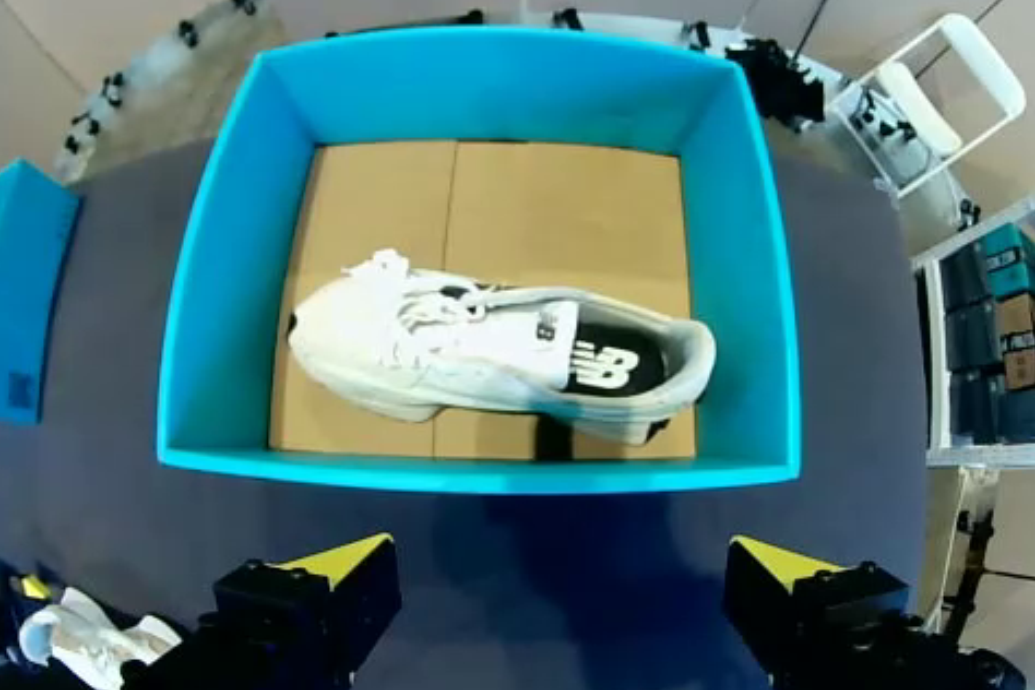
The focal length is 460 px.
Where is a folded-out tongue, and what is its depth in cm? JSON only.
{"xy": [529, 341], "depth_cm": 25.7}
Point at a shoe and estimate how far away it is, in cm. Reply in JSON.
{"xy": [405, 341], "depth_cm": 26.5}
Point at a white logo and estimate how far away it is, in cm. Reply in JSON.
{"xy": [608, 365], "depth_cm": 32.2}
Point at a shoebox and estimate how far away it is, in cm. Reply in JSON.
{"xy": [485, 97], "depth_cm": 32.2}
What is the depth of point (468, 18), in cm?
118.5
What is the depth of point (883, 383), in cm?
41.0
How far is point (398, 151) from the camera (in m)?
0.367
